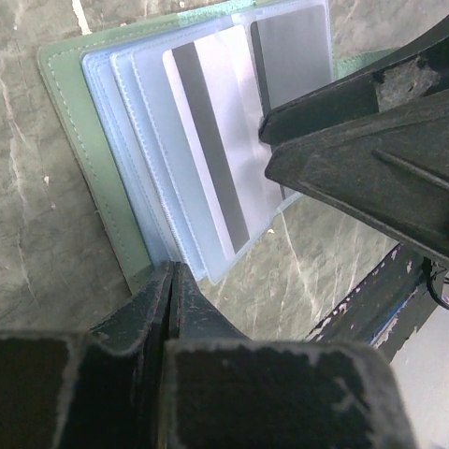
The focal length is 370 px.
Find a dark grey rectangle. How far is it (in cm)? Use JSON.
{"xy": [185, 55], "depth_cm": 13.3}
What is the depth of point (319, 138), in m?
0.122
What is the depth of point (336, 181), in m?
0.129
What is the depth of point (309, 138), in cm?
12.4
